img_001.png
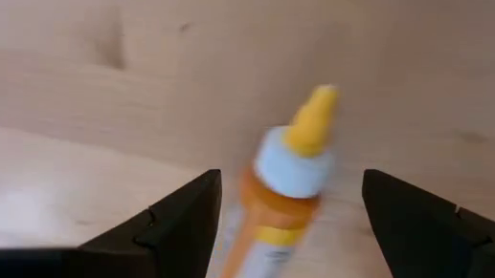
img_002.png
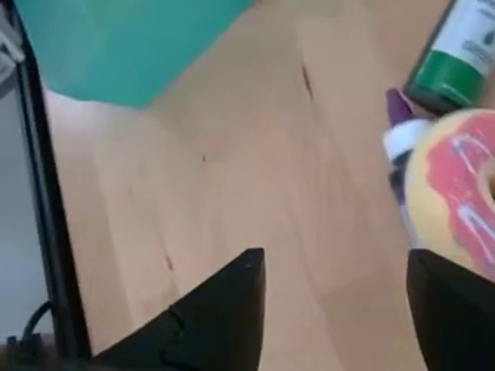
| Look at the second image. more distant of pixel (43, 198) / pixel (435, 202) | pixel (43, 198) |
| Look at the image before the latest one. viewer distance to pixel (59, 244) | 8.8 inches |
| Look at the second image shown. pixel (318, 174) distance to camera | 11.3 inches |
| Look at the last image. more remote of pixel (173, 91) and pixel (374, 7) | pixel (173, 91) |
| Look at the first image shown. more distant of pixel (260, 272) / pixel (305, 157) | pixel (260, 272) |
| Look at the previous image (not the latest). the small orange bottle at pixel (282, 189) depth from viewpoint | 4.5 inches |
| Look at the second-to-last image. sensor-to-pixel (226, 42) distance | 4.7 inches |
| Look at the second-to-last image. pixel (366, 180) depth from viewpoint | 4.1 inches |
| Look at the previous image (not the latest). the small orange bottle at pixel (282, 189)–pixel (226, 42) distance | 2.4 inches |
